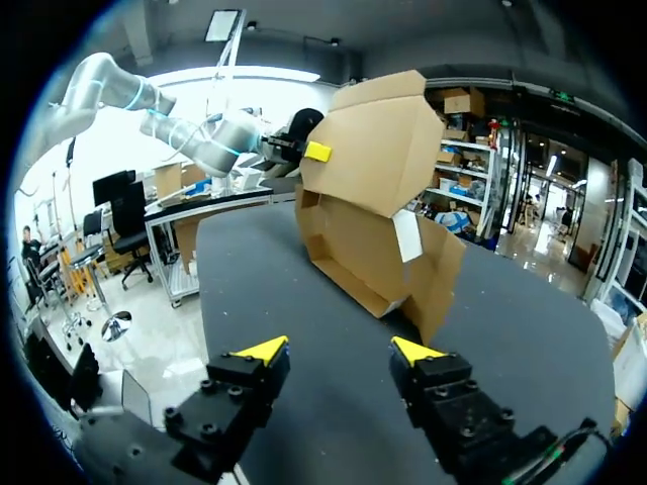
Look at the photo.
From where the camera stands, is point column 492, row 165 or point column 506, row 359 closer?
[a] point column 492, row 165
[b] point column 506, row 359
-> [b]
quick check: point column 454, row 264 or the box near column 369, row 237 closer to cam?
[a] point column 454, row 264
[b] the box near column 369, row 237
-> [a]
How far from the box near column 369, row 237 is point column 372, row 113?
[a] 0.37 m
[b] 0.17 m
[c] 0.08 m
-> [b]
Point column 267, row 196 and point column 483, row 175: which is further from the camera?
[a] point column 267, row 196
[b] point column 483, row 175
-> [b]
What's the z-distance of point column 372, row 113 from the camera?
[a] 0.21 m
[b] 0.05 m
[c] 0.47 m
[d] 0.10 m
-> [a]
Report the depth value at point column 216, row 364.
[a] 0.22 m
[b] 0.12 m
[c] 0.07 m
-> [c]
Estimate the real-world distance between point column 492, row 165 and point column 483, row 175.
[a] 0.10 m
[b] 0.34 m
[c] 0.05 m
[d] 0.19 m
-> [d]
